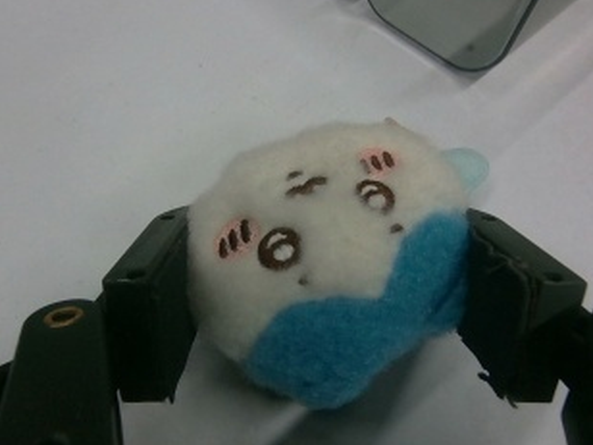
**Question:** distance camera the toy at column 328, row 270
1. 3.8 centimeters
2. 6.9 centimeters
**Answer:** 2

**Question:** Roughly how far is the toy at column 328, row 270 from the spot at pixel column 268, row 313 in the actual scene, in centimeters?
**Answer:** 1.3 centimeters

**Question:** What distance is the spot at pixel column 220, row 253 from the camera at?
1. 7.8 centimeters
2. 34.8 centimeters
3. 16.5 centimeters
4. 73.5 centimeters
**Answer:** 1

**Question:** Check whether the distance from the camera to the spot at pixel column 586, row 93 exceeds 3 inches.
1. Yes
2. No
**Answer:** 1

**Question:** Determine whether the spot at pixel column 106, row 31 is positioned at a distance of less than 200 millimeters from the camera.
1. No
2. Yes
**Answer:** 2

